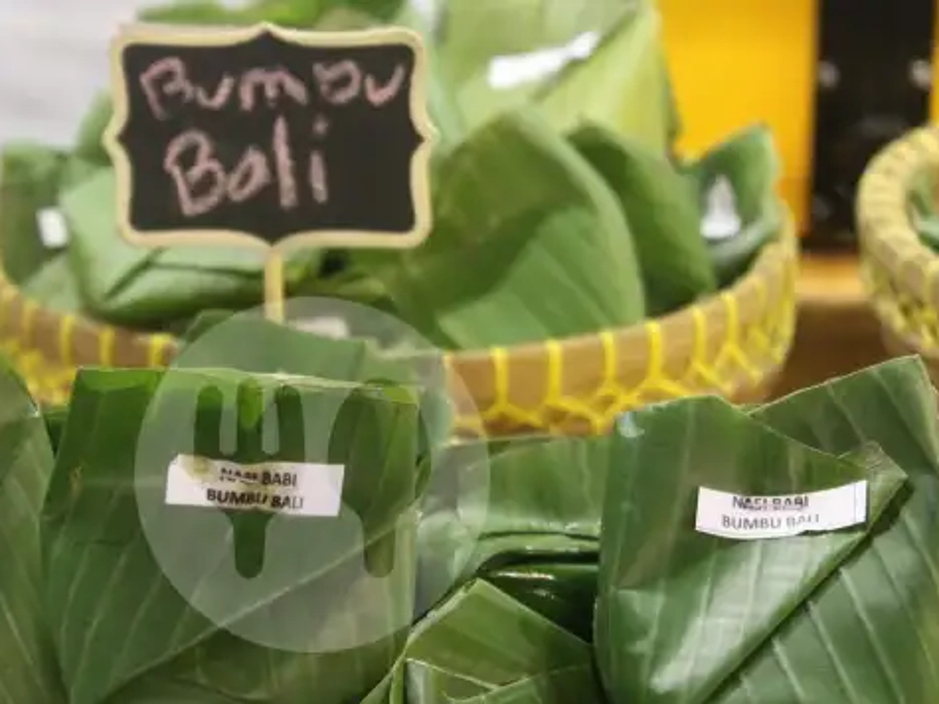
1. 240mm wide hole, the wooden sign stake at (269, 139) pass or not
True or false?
true
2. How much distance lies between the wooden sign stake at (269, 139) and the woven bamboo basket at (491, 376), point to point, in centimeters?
approximately 12.6cm
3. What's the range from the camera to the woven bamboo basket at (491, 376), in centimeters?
approximately 94.0cm
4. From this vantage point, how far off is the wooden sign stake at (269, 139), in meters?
approximately 0.901m
